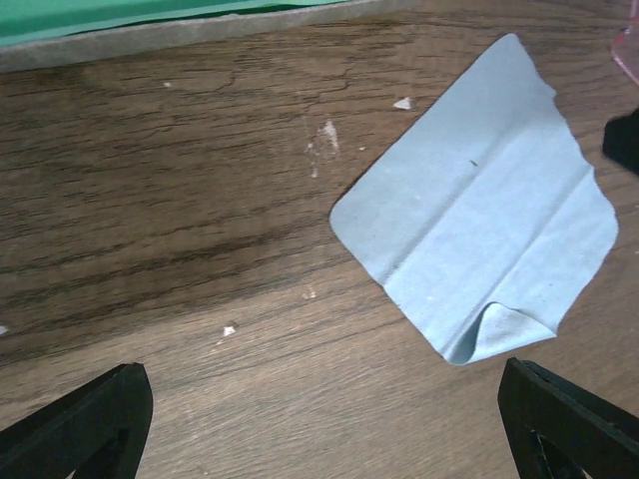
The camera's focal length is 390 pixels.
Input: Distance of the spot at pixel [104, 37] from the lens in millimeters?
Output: ~108 millimetres.
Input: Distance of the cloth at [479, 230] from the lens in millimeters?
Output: ~187 millimetres.
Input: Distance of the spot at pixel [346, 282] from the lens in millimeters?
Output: ~162 millimetres.
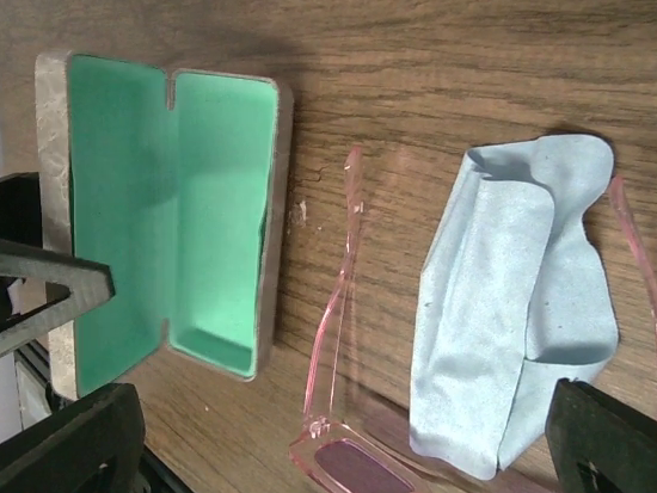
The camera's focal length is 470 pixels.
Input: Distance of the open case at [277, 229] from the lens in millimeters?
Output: ~250 millimetres.
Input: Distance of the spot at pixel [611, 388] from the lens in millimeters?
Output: ~163 millimetres.
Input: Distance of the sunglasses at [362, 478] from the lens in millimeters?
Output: ~216 millimetres.
